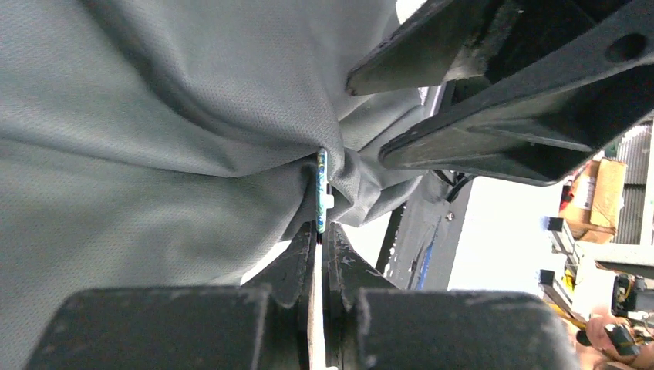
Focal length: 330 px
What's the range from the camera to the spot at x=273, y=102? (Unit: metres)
0.132
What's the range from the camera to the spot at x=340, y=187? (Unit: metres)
0.191
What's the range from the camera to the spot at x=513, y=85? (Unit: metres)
0.107
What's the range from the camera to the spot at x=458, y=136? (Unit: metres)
0.122
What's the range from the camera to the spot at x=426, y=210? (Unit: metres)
0.322
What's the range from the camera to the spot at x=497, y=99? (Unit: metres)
0.109
